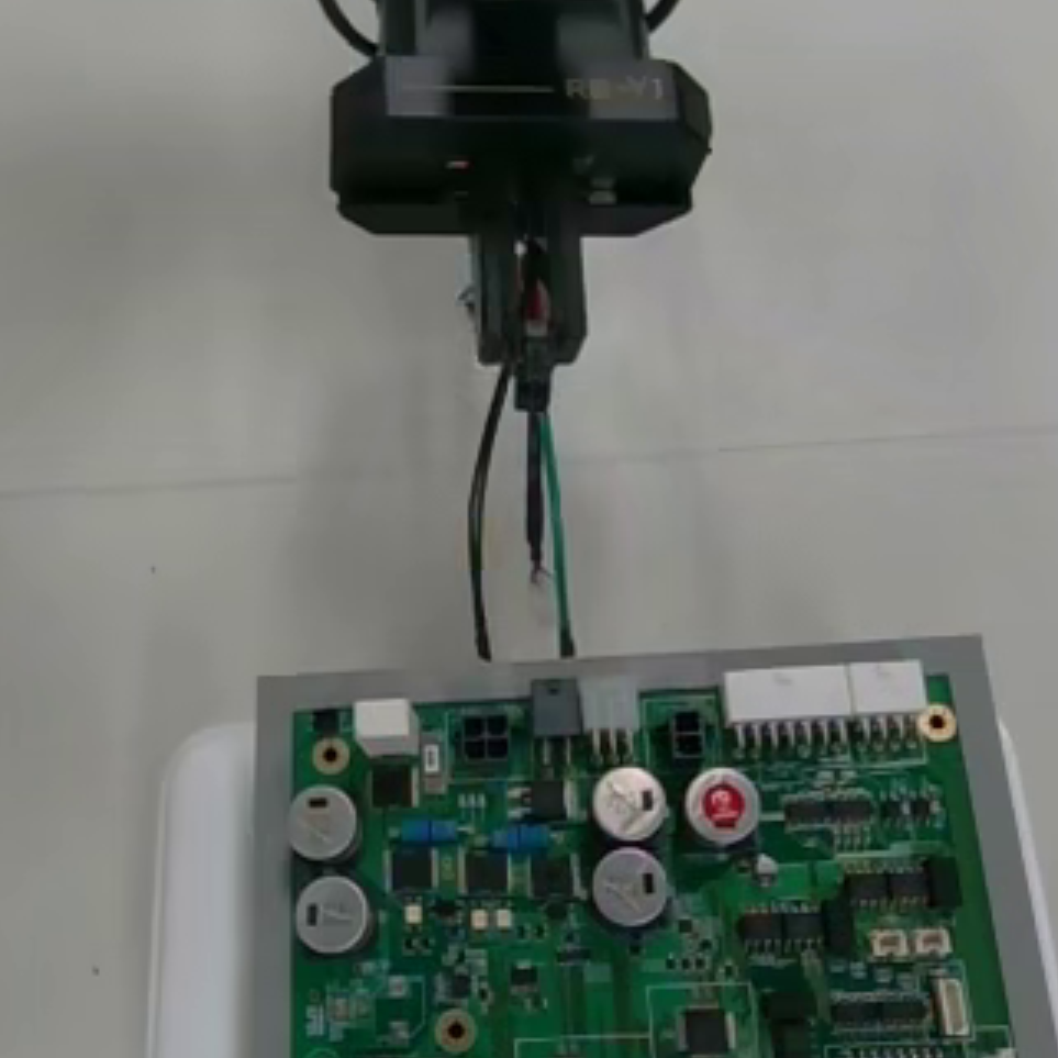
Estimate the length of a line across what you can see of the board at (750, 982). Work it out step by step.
Actual size: about 16.9 cm
Opposite edges: (292, 997), (1000, 974)
Size in the image = sqrt((1000 - 292)^2 + (997 - 974)^2) = 708 px
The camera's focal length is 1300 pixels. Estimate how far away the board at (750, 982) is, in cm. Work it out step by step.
Depth = focal length * actual size / size in the image = 1300 * 16.9 / 708 = 31.0 cm
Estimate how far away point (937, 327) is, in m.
0.536
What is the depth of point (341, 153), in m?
0.404
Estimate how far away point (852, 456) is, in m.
0.518
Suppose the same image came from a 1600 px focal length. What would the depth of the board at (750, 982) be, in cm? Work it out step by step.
Depth = focal length * actual size / size in the image = 1600 * 16.9 / 708 = 38.2 cm
